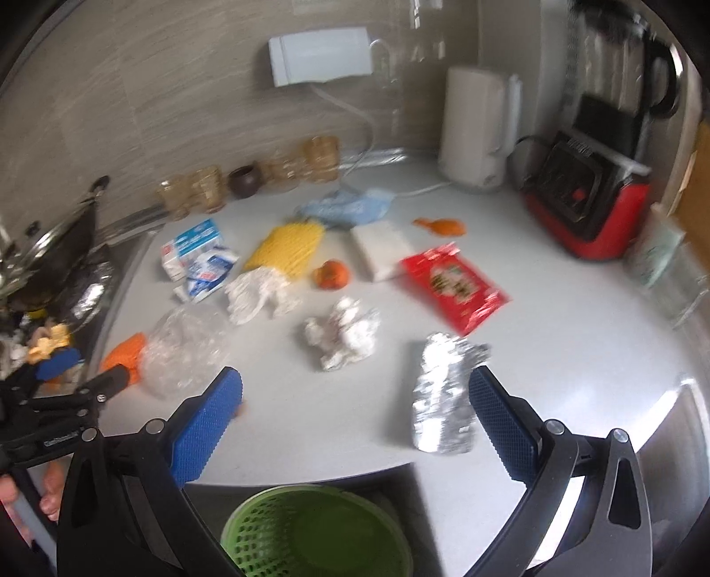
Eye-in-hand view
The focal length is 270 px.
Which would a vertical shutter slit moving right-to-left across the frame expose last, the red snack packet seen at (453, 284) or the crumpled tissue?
the crumpled tissue
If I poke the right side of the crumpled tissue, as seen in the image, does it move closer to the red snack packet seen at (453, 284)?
no
